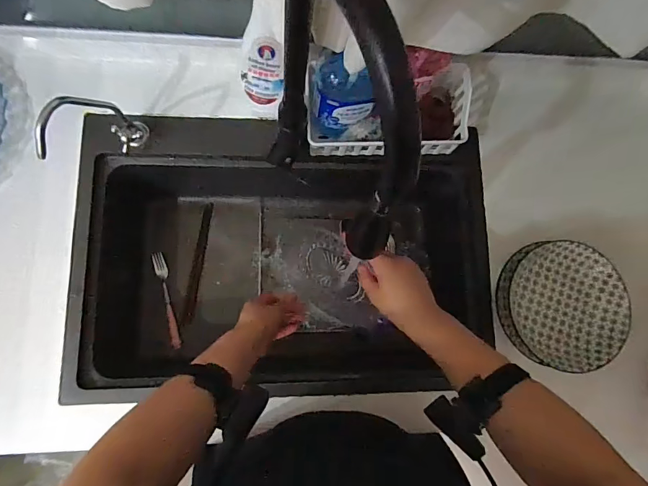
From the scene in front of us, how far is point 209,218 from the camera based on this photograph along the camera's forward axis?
0.829 metres

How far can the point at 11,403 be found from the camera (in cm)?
55.8

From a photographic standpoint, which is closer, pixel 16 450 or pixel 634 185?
pixel 16 450

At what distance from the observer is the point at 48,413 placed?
1.851 ft

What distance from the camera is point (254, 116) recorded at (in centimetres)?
68.4

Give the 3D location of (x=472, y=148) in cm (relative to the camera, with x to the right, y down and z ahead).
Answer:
(26.8, -17.0, 70.3)

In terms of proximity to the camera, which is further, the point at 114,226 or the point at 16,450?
the point at 114,226

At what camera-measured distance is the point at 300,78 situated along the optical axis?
1.611 ft

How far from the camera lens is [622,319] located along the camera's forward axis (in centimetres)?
63.1

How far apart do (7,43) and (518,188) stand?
92.5cm

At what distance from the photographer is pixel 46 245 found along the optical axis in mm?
619

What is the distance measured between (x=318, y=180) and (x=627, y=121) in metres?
0.626

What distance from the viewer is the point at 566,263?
0.659 metres

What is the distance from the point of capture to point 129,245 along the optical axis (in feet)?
2.520

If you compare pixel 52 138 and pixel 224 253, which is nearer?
pixel 52 138

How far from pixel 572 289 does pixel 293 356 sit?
0.487 meters

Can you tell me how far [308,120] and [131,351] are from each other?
1.777 feet

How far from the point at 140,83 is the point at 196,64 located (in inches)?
4.19

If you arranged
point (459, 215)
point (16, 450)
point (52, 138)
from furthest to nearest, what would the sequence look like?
point (459, 215)
point (52, 138)
point (16, 450)

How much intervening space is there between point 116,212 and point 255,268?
28.9 cm

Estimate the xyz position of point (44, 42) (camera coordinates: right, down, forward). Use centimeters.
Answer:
(-46.3, -33.3, 64.8)

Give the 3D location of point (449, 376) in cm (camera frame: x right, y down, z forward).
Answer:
(14.0, 14.9, 43.6)

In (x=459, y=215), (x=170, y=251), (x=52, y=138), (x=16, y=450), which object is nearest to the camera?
(x=16, y=450)
